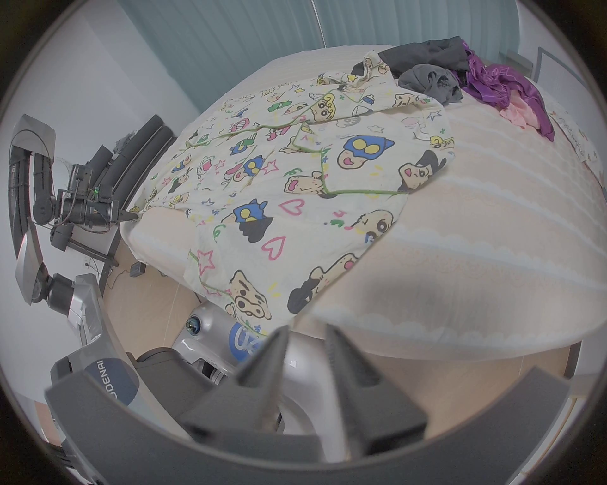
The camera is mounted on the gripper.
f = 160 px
nearer item, the spot at (399,288) vs the spot at (349,214)	The spot at (399,288)
range offset the spot at (183,227) behind the spot at (305,302)	8.2cm
the spot at (417,290) z-depth	10.7cm
the spot at (405,313) camera range	10.4cm
